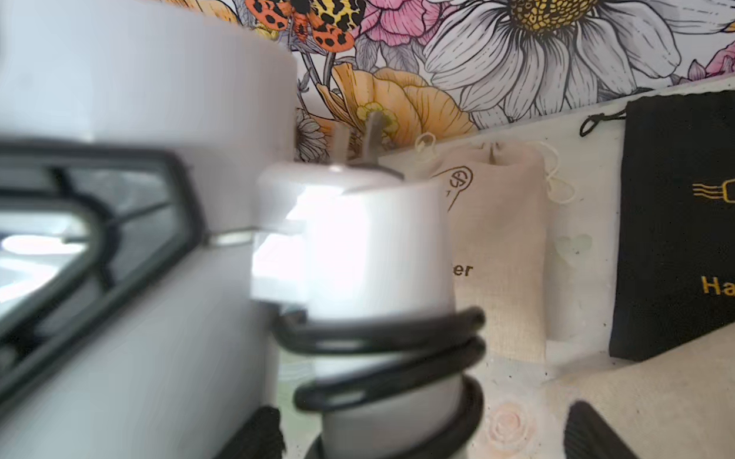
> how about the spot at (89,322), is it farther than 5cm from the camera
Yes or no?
Yes.
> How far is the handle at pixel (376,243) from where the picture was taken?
8.1cm.
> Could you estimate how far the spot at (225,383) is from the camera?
9.4cm.
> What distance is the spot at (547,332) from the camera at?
32.8cm.
